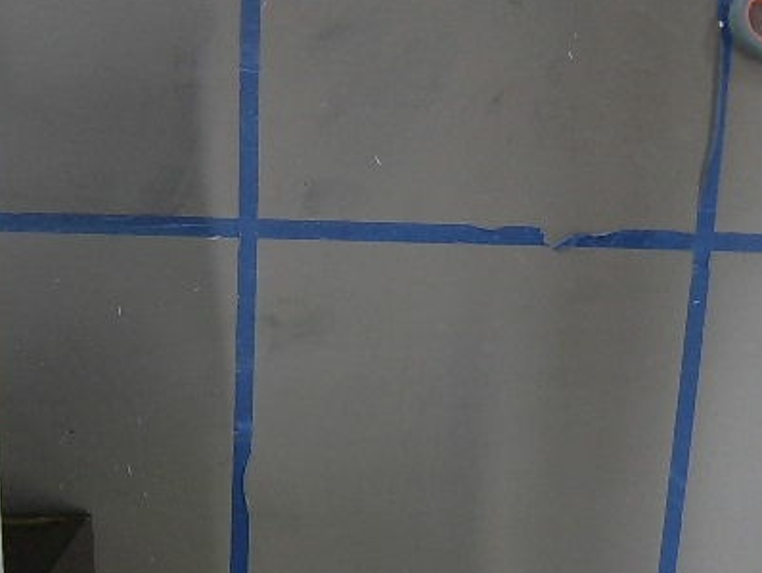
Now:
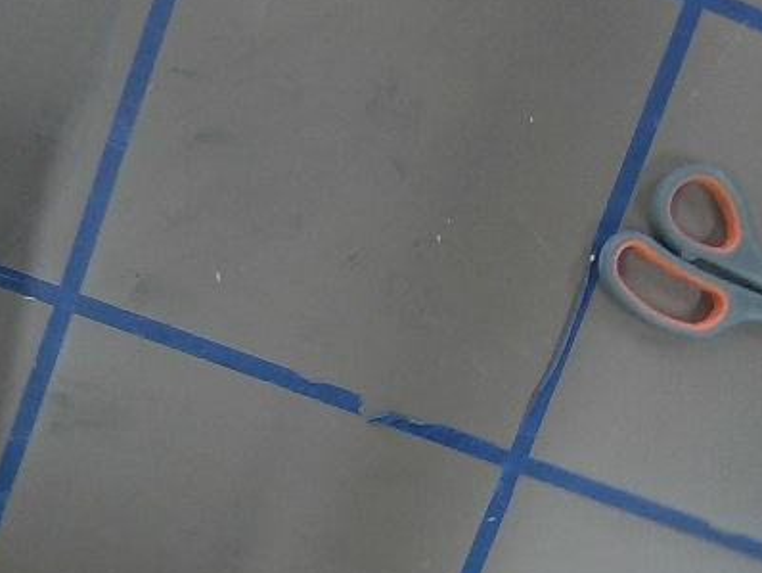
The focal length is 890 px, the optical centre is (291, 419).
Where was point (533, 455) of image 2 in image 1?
[717, 229]
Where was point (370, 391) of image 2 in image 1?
[548, 220]
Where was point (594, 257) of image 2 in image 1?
[723, 23]
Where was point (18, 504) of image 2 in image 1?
[262, 428]
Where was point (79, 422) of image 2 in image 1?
[293, 336]
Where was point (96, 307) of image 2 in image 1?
[276, 226]
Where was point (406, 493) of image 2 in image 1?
[610, 303]
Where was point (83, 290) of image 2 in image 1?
[260, 214]
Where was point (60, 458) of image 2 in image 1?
[286, 375]
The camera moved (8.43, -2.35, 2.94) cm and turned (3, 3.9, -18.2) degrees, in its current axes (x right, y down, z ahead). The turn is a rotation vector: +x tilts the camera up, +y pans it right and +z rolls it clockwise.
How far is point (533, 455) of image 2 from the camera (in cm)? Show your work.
Match in image 1: (717, 229)
Lens distortion: small
Without the rotation = (717, 229) rotated by (-3, -3.9, 18.2) degrees = (672, 409)
Shift in x = 672 - 533 = 139 px
Pixels from centre = 672 - 291 = 381 px
Depth = (focal length * move right - pixels from centre * move ahead) / shift = (890 * 8.43 - 381 * 2.94) / 139 = (7502.7 - 1120.14) / 139 = 6382.56 / 139 = 45.9 cm
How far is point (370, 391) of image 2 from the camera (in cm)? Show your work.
Match in image 1: (548, 220)
Lens distortion: small
Without the rotation = (548, 220) rotated by (-3, -3.9, 18.2) degrees = (523, 349)
Shift in x = 523 - 370 = 153 px
Pixels from centre = 523 - 291 = 232 px
Depth = (focal length * move right - pixels from centre * move ahead) / shift = (890 * 8.43 - 232 * 2.94) / 153 = (7502.7 - 682.08) / 153 = 6820.62 / 153 = 44.6 cm
